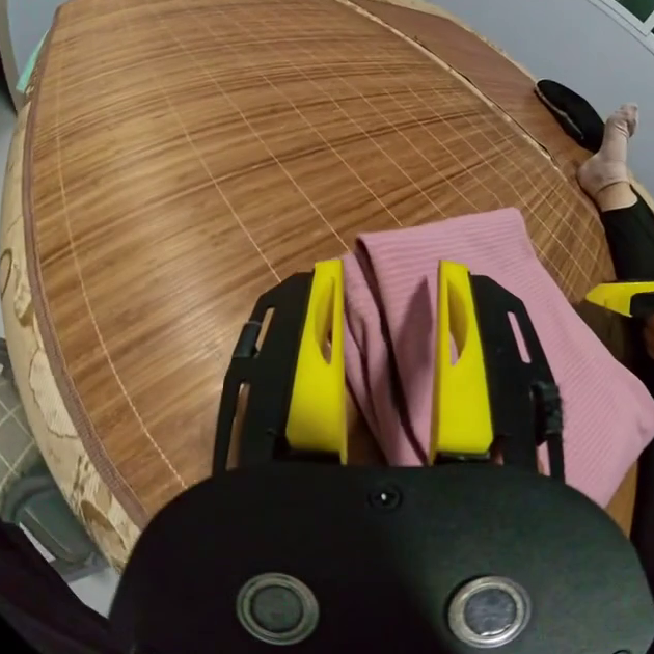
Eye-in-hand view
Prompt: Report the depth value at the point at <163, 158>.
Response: 9.4in

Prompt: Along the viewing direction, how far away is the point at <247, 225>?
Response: 9.5in

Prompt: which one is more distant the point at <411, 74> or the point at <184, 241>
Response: the point at <411, 74>

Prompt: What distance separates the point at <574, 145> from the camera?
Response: 21.3in

